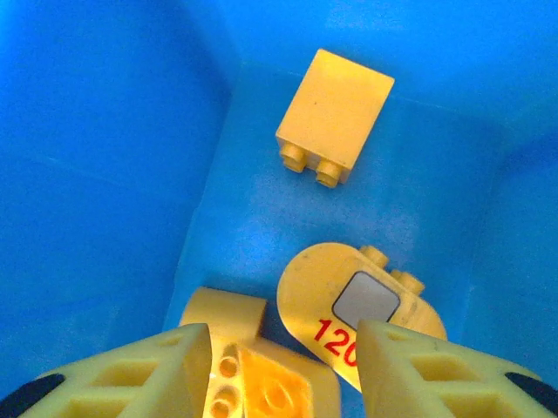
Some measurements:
distance from camera to pixel (x=378, y=389): 75 mm.
distance from camera to pixel (x=74, y=246): 87 mm.
distance from camera to pixel (x=85, y=370): 65 mm.
distance from camera to pixel (x=471, y=180): 148 mm.
